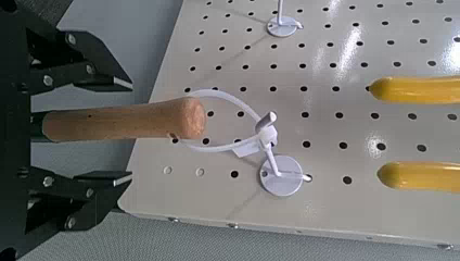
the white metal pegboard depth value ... 0.23 m.
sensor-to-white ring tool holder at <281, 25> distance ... 0.26 m.
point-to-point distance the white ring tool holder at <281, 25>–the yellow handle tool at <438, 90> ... 0.19 m.
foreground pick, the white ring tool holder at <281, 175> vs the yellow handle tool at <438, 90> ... The yellow handle tool.
